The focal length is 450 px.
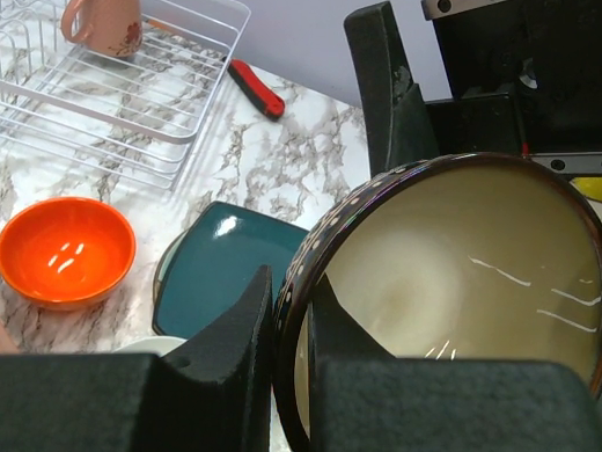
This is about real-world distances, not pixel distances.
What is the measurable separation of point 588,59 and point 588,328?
0.10 metres

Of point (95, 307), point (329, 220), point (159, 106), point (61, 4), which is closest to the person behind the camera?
point (329, 220)

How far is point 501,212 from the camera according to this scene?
14.2cm

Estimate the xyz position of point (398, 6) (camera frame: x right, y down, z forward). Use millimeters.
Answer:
(145, -326, 662)

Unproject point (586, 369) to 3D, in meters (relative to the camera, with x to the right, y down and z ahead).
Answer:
(0.093, 0.047, 0.144)

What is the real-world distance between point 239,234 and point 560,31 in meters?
0.38

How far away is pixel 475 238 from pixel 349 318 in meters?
0.07

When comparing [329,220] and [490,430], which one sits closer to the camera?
[490,430]

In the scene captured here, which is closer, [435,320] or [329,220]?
[329,220]

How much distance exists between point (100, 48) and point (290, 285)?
2.012 feet

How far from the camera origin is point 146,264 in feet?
1.58

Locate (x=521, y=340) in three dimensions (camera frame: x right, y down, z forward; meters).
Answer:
(0.076, 0.039, 0.154)

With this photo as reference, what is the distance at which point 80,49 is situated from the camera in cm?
65.2

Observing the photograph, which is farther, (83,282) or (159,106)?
(159,106)

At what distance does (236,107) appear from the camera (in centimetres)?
68.1

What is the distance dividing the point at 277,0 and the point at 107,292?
519 mm

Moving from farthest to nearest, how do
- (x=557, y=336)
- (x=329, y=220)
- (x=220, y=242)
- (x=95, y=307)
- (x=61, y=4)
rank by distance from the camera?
(x=61, y=4), (x=220, y=242), (x=95, y=307), (x=557, y=336), (x=329, y=220)

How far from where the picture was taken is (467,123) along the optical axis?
7.98 inches

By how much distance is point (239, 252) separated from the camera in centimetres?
48.3

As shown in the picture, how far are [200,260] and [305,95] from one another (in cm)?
40.0

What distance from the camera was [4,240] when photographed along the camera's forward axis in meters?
0.39

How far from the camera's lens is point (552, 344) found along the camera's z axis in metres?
0.15

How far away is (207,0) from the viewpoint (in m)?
0.72
